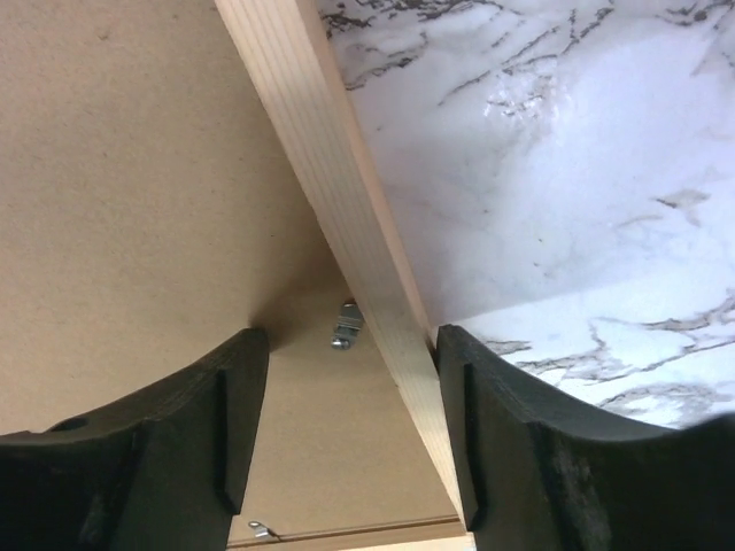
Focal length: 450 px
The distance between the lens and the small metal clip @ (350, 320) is 15.1 cm.
